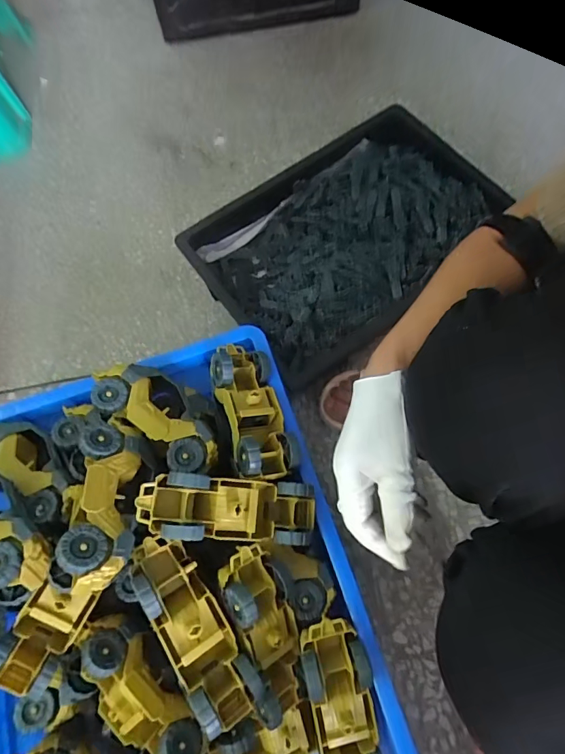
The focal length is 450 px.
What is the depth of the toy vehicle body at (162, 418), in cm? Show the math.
Opposite edges: (100, 373), (212, 466)
Physical span ≈ 16.5 cm
Span in the image = √((212 − 100)² + (466 − 373)²) = 146 px
Depth = focal length × physical span ÷ span in the image = 450 × 16.5 ÷ 146 = 50.9 cm
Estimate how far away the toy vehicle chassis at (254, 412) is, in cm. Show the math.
Opposite edges: (232, 344), (273, 480)
Physical span ≈ 15.9 cm
Span in the image = √((273 − 232)² + (480 − 344)²) = 142 px
Depth = focal length × physical span ÷ span in the image = 450 × 15.9 ÷ 142 = 50.4 cm
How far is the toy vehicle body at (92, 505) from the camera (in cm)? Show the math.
Opposite edges: (115, 422), (83, 576)
Physical span ≈ 15.1 cm
Span in the image = √((115 − 83)² + (576 − 422)²) = 157 px
Depth = focal length × physical span ÷ span in the image = 450 × 15.1 ÷ 157 = 43.3 cm
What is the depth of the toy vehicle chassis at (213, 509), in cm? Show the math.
Opposite edges: (134, 505), (315, 513)
Physical span ≈ 17.8 cm
Span in the image = √((315 − 134)² + (513 − 505)²) = 181 px
Depth = focal length × physical span ÷ span in the image = 450 × 17.8 ÷ 181 = 44.3 cm
